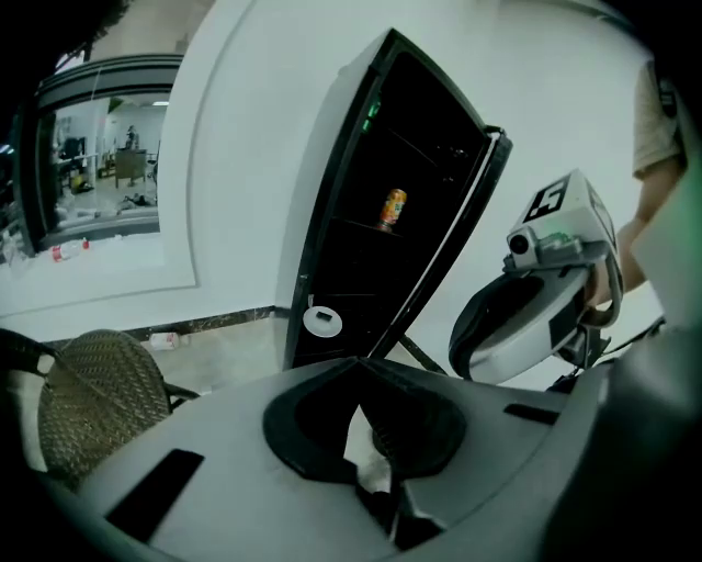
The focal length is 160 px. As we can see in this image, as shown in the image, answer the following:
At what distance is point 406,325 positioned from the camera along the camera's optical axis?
1.830 feet

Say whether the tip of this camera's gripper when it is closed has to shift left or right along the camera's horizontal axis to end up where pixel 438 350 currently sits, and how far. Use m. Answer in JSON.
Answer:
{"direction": "right", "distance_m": 0.457}

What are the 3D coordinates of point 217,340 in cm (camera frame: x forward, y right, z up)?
(59.7, -61.8, -27.5)

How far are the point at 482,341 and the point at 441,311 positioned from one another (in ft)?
2.704

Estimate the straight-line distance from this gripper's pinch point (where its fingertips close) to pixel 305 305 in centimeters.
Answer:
29.1

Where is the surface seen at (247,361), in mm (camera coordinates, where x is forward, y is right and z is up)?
(592, -458, -349)

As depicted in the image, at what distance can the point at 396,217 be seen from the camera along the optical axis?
50.8cm

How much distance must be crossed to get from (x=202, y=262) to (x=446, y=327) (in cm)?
111.0

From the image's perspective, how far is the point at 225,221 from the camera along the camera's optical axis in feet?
1.440

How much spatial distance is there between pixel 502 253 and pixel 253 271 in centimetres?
103.5

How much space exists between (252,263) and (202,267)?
0.188 metres

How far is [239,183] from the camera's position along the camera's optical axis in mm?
397

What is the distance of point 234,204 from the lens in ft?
1.397

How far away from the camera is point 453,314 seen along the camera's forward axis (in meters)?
0.751

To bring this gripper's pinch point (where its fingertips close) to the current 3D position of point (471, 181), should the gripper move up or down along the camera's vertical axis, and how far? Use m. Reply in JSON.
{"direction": "up", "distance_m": 0.306}

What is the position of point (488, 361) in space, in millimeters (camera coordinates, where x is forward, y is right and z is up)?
(67, 70, -43)

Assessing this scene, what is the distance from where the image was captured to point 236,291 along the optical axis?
0.607 meters

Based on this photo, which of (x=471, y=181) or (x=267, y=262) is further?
(x=267, y=262)

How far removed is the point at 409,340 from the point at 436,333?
19.6cm

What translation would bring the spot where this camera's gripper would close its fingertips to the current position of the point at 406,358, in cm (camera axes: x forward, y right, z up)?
(83.8, 31.0, -43.4)

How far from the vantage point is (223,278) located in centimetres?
54.2

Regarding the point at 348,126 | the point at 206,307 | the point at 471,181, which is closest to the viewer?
the point at 348,126

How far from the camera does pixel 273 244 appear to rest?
0.581 m

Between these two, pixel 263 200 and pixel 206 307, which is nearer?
pixel 263 200

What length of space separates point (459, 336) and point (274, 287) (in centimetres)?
74.7

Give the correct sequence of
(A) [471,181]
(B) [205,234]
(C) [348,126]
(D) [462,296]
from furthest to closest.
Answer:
(D) [462,296]
(B) [205,234]
(A) [471,181]
(C) [348,126]

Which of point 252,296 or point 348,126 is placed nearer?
point 348,126
